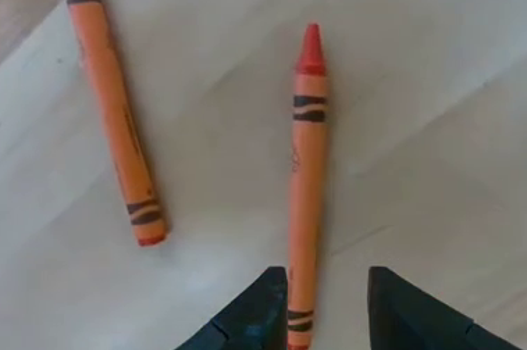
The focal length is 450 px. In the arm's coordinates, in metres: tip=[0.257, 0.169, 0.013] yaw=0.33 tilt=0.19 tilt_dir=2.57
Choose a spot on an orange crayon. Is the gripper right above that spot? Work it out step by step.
Orange crayon: pixel (309, 182)
Going straight down, the gripper lands at: (334, 262)
Error right in the image ≈ -0.008 m
Error up in the image ≈ 0.024 m
Image right, in the arm's axes = (cos(yaw), sin(yaw)) = (cos(0.33), sin(0.33)) = (0.946, 0.324)
Image up, in the arm's axes = (-sin(yaw), cos(yaw)) = (-0.324, 0.946)
Move = error right * image right + error up * image up = -0.008 * (0.946, 0.324) + 0.024 * (-0.324, 0.946) = (-0.015, 0.020) m
Goal = tip + move = (0.257, 0.169) + (-0.015, 0.020) = (0.242, 0.189) m
Distance to move = sqrt((-0.015)^2 + 0.020^2) = 0.025 m
Lined up (within 0.02 m)? 0.025 >= 0.02, so no
